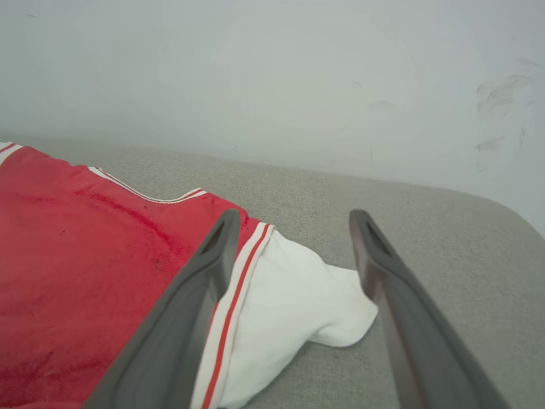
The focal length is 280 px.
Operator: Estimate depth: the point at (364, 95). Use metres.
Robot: 0.471 m
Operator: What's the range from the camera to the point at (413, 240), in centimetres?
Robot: 28.5 cm
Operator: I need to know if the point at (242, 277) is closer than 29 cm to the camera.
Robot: yes
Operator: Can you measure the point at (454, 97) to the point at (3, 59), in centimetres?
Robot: 86.0 cm
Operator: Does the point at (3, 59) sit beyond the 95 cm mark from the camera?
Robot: no
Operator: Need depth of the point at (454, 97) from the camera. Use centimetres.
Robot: 44.4 cm
